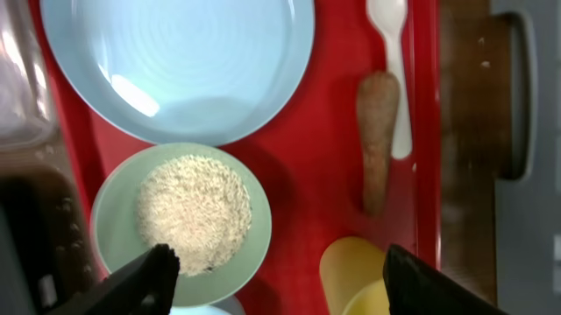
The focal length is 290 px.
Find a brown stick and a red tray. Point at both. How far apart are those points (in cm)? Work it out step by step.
Brown stick: pixel (379, 90), depth ≈ 21.4 cm
Red tray: pixel (301, 153), depth ≈ 24.6 cm
Difference in the image plane ≈ 7.4 cm
Depth difference = 24.6 − 21.4 = 3.2 cm
Distance = √(difference in the image plane² + depth difference²) = √(7.4² + 3.2²) = 8.1 cm
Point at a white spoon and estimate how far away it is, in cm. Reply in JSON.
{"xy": [392, 21], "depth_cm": 22.8}
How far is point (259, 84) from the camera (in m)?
0.231
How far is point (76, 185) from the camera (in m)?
0.230
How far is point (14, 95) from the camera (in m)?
0.200
